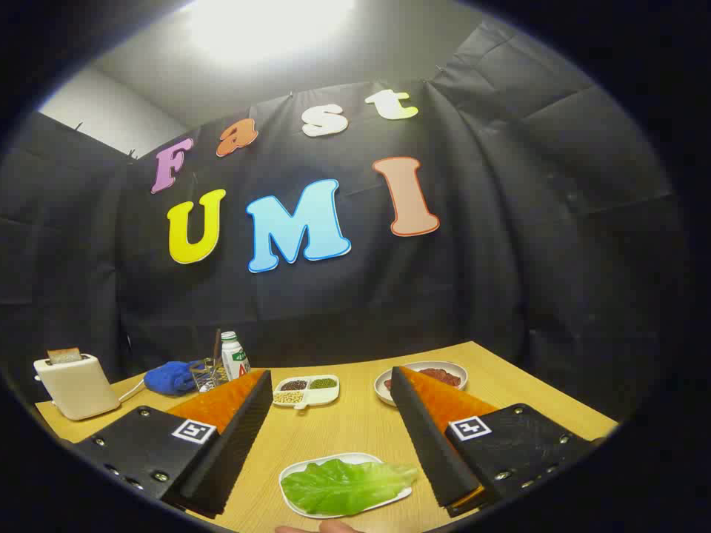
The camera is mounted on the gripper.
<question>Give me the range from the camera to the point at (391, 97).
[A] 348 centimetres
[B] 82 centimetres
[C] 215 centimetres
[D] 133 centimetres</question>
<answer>B</answer>
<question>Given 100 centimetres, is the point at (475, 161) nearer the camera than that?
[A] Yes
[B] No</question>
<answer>A</answer>
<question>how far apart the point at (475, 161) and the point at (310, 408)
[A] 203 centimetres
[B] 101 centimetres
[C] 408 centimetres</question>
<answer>B</answer>
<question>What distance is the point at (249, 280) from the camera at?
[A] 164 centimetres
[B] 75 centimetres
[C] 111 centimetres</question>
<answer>B</answer>
